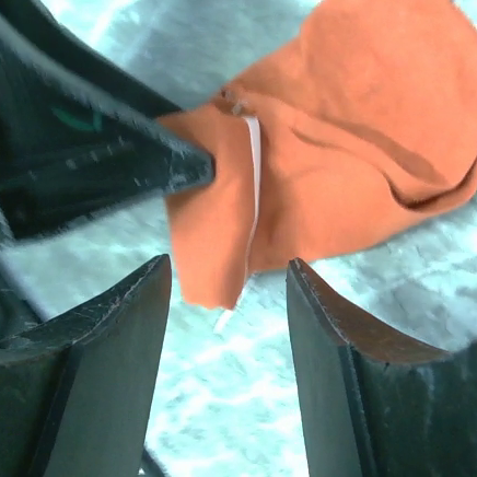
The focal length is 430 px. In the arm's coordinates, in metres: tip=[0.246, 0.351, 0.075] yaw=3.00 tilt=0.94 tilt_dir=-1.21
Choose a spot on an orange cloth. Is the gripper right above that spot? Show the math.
Orange cloth: at (380, 106)
Spot straight below the gripper: (296, 246)
Offset right in the image ≈ 0.036 m
Offset up in the image ≈ 0.059 m
Image right, in the arm's axes = (cos(yaw), sin(yaw)) = (cos(3.00), sin(3.00)) = (-0.990, 0.141)
Image up, in the arm's axes = (-sin(yaw), cos(yaw)) = (-0.141, -0.990)
Move = offset right × image right + offset up × image up = 0.036 × (-0.990, 0.141) + 0.059 × (-0.141, -0.990) = (-0.044, -0.053) m
New position = tip + move = (0.246, 0.351) + (-0.044, -0.053) = (0.202, 0.298) m
Length of the move = √((-0.044)² + (-0.053)²) = 0.069 m
Lined up (within 0.02 m)? 0.069 ≥ 0.02, so no
